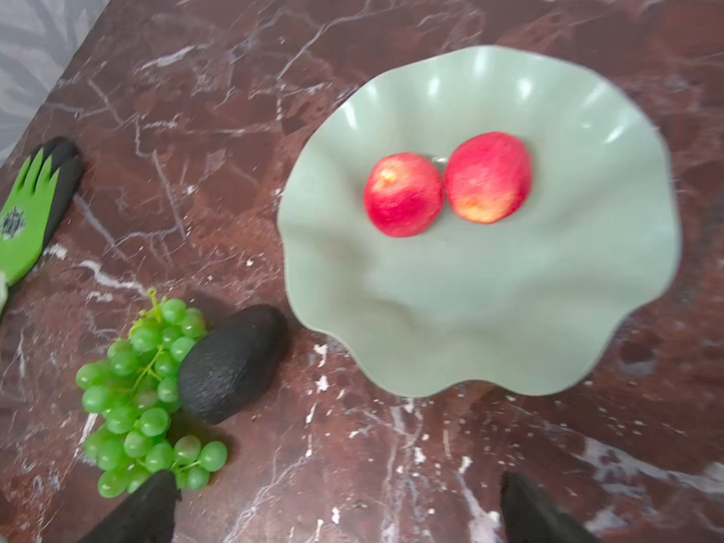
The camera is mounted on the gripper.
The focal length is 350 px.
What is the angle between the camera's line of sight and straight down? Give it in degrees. Roughly 26°.
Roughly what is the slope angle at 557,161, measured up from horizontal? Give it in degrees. Roughly 52°.
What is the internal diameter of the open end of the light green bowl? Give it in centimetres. Roughly 20.9cm.
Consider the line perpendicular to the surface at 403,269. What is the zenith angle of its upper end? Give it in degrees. Roughly 1°.
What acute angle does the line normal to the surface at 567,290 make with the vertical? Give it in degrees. Roughly 56°.
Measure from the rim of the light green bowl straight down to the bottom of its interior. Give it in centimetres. Roughly 5.9cm.
